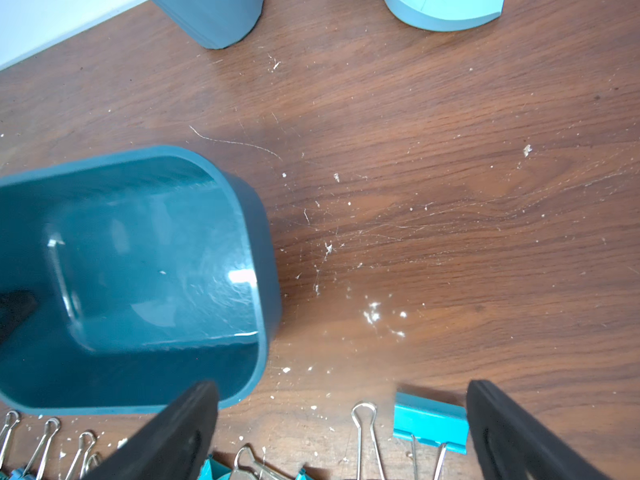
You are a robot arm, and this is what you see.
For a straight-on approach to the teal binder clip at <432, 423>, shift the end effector 0.074 meters to the right and 0.114 meters down.
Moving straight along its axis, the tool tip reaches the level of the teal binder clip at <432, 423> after 0.063 meters.
